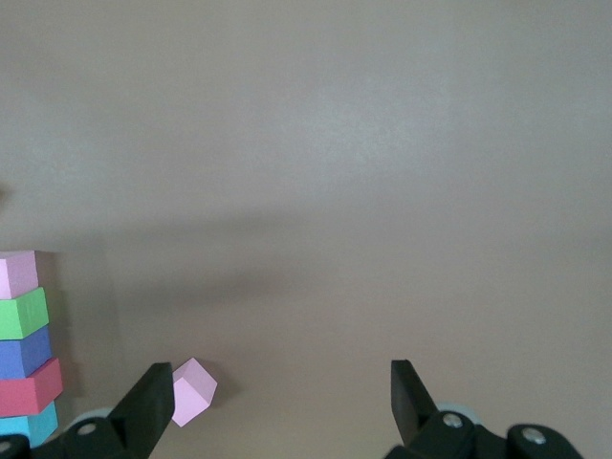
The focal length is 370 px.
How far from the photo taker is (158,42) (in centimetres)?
52.6

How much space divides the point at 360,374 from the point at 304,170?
0.35 m

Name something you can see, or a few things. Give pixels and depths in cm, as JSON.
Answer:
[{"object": "loose pink block", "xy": [192, 390], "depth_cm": 54.8}]

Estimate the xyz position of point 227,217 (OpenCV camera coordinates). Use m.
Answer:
(-0.125, -0.021, 0.571)

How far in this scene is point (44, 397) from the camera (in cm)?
55.9

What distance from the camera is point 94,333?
0.60m

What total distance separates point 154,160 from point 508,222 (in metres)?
0.56

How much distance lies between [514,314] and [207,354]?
512mm

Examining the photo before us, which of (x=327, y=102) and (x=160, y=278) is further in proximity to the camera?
(x=160, y=278)

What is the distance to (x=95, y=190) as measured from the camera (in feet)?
1.83

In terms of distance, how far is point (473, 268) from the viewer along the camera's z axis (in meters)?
0.59

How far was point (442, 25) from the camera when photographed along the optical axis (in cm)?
53.0

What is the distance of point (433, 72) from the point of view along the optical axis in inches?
21.32

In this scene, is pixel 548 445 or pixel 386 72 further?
pixel 386 72

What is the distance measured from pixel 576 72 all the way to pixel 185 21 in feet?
1.89

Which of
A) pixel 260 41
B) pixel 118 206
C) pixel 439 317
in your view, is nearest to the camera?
pixel 260 41

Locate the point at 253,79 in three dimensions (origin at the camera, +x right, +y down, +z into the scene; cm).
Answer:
(-8.0, -22.1, 53.8)

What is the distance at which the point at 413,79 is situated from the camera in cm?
54.3
